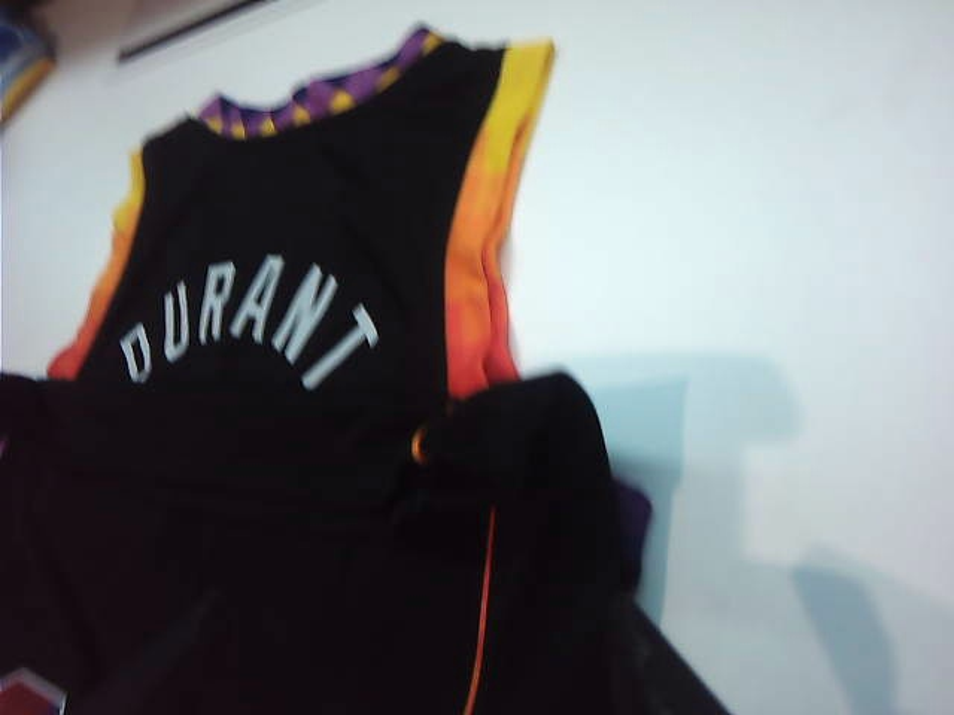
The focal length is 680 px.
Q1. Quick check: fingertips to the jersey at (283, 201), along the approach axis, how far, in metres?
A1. around 0.27 metres

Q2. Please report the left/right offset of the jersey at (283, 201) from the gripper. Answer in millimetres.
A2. 100 millimetres left

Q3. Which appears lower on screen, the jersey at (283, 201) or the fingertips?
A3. the fingertips

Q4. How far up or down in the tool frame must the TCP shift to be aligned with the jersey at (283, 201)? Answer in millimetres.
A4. 33 millimetres down

